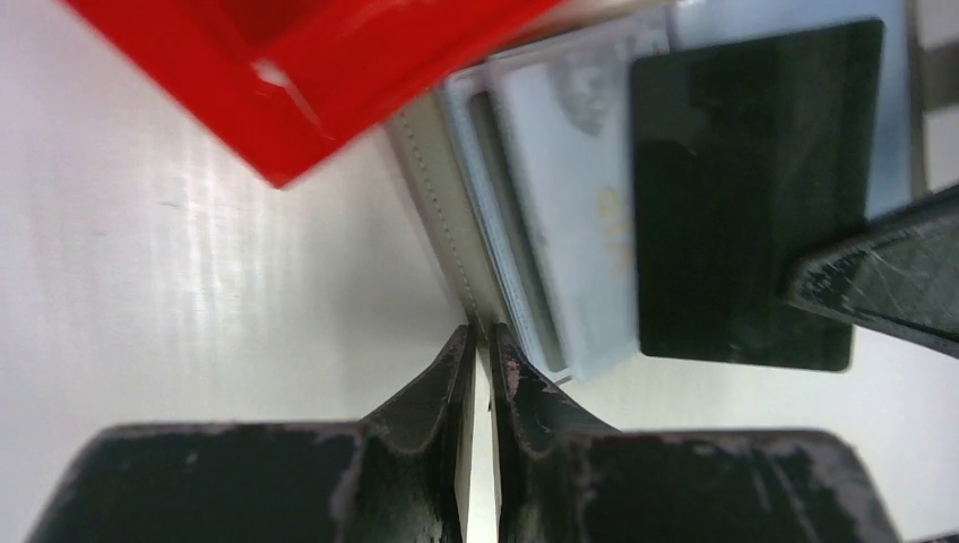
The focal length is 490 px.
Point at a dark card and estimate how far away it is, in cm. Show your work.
Pixel: (753, 110)
Endpoints: (731, 361), (758, 39)
Size in the image = √((758 - 731)² + (361 - 39)²) = 323 px
True size ≈ 8.2 cm
Depth = focal length · true size / size in the image = 490 · 8.2 / 323 = 12.4 cm
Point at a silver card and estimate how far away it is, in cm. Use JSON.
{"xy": [558, 78], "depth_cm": 11.7}
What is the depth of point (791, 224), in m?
0.12
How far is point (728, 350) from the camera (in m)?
0.13
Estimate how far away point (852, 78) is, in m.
0.11
